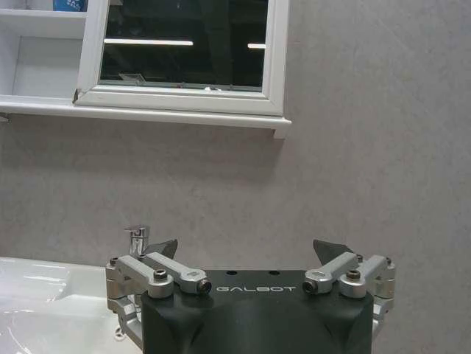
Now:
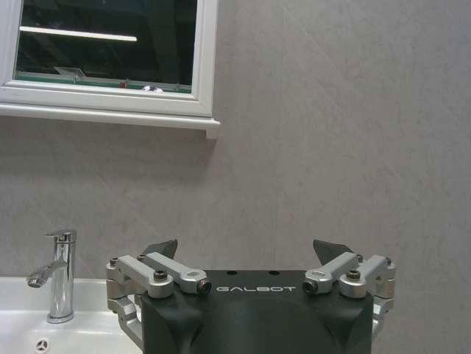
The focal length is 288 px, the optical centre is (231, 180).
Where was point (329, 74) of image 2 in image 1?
[408, 67]
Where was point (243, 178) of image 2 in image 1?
[311, 179]
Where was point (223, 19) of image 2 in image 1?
[291, 15]
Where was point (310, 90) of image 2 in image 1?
[386, 85]
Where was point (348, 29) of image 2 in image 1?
[433, 15]
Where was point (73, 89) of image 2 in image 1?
[149, 91]
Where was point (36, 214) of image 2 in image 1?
[113, 209]
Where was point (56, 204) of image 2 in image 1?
[130, 201]
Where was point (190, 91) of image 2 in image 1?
[260, 90]
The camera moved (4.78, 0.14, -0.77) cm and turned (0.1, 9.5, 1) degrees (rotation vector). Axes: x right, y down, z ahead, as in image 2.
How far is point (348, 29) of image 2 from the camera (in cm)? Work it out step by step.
In image 1: (433, 15)
Lens distortion: small
Corrected for the turn = (433, 15) rotated by (-0.1, -9.5, -1) degrees = (366, 28)
Disparity in x = 366 − 348 = 18 px
Pixels from centre = 366 − 231 = 135 px
Depth = (focal length × move right − pixels from centre × move ahead) / disparity = (288 × 4.78 − 135 × (-0.77)) / 18 = (1376.64 − (-103.95)) / 18 = 1480.59 / 18 = 82.3 cm
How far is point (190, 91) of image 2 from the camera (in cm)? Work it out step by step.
In image 1: (260, 90)
Lens distortion: small
Corrected for the turn = (260, 90) rotated by (-0.1, -9.5, -1) degrees = (211, 91)
Disparity in x = 211 − 190 = 21 px
Pixels from centre = 211 − 231 = -20 px
Depth = (focal length × move right − pixels from centre × move ahead) / disparity = (288 × 4.78 − (-20) × (-0.77)) / 21 = (1376.64 − 15.4) / 21 = 1361.24 / 21 = 64.8 cm
